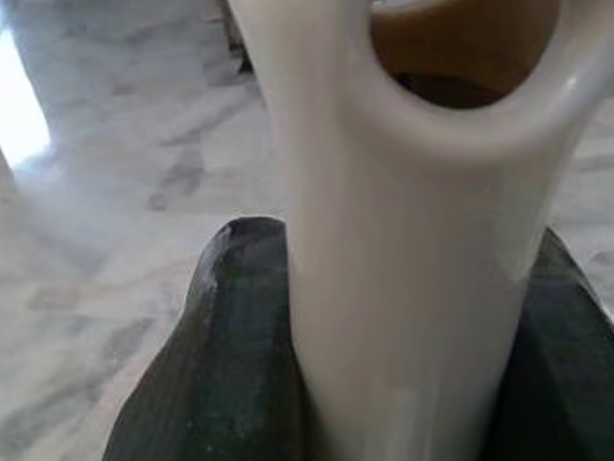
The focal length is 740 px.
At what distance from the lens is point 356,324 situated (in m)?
0.06

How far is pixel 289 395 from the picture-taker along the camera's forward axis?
0.06 meters

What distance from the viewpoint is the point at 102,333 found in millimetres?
1225

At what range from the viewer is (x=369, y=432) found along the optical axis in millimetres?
69

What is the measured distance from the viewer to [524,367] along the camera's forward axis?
6.9 centimetres

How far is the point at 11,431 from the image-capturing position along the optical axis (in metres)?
1.08

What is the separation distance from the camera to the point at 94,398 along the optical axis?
1.11 metres

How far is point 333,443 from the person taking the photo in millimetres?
71
